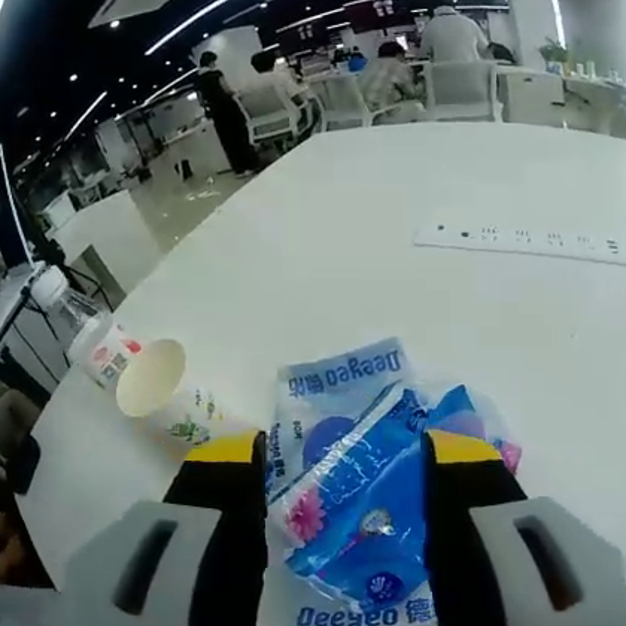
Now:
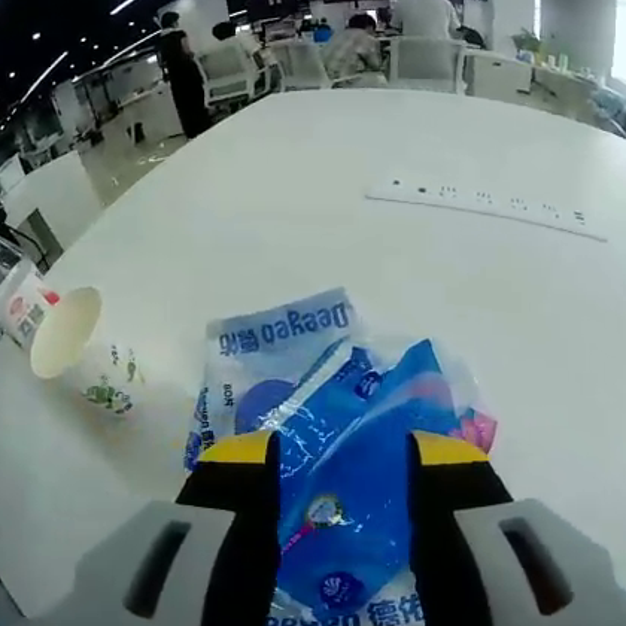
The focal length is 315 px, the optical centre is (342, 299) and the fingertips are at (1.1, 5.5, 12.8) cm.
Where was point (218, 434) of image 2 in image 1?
[287, 461]
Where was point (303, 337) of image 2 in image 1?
[361, 380]
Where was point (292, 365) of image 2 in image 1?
[353, 404]
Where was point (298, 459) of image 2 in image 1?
[357, 482]
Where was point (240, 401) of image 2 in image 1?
[308, 435]
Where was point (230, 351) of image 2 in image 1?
[298, 392]
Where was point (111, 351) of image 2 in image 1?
[195, 394]
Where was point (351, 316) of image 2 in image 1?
[402, 362]
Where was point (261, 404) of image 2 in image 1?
[326, 437]
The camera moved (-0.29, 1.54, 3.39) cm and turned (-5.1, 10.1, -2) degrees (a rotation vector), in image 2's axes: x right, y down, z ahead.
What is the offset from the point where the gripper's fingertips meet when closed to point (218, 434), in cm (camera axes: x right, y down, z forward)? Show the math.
In image 1: (287, 461)
Lens distortion: too large to triangulate
Depth ≈ 16.7 cm
Right of the camera ≈ -7.5 cm
Down from the camera ≈ 8.1 cm
Offset = (right, down, depth) - fingertips = (-7.5, 8.1, 16.7) - (1.1, 5.5, 12.8) = (-8.6, 2.6, 3.9) cm
Between the fingers? no
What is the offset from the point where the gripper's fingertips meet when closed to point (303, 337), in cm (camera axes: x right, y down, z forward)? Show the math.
In image 1: (361, 380)
Lens distortion: too large to triangulate
Depth ≈ 20.2 cm
Right of the camera = (x - centre x) · depth / focal length = (303 - 342) · 20.2 / 315 = -2.5 cm
Down from the camera = (y - centre y) · depth / focal length = (337 - 299) · 20.2 / 315 = 2.4 cm
Offset = (right, down, depth) - fingertips = (-2.5, 2.4, 20.2) - (1.1, 5.5, 12.8) = (-3.6, -3.1, 7.4) cm
Between the fingers? no
